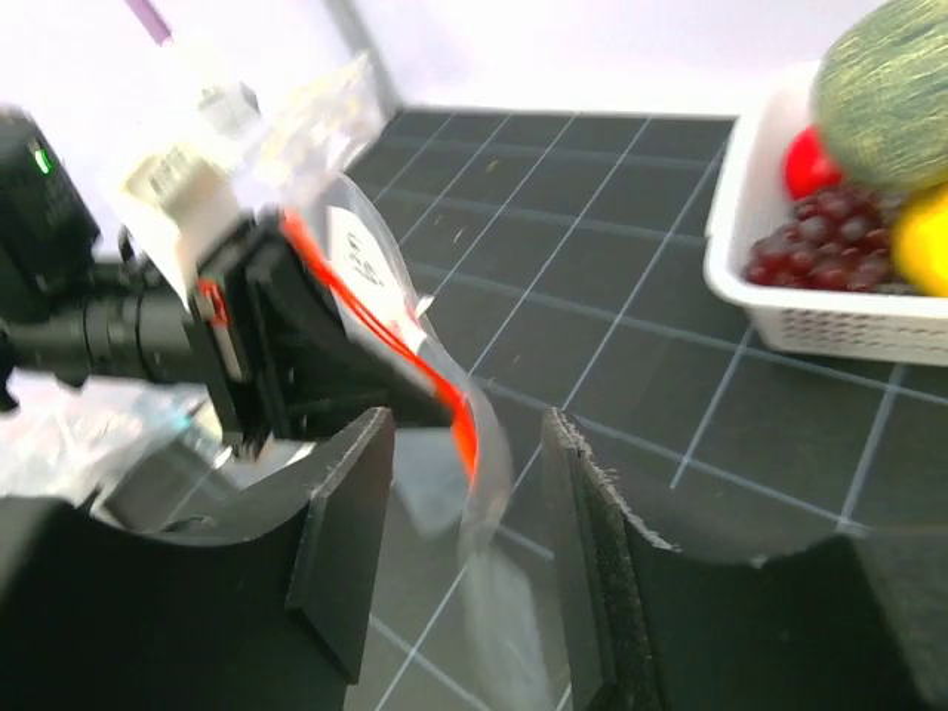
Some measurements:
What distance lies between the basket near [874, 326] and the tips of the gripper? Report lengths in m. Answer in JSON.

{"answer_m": 0.340}

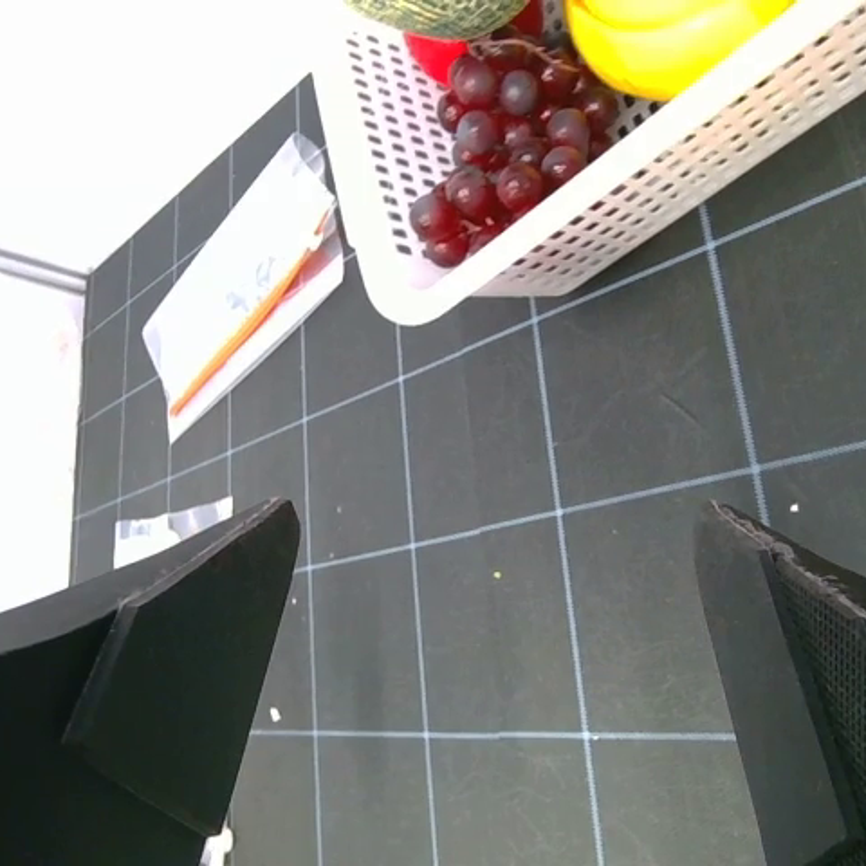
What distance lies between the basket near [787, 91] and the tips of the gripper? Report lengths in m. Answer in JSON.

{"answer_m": 0.206}

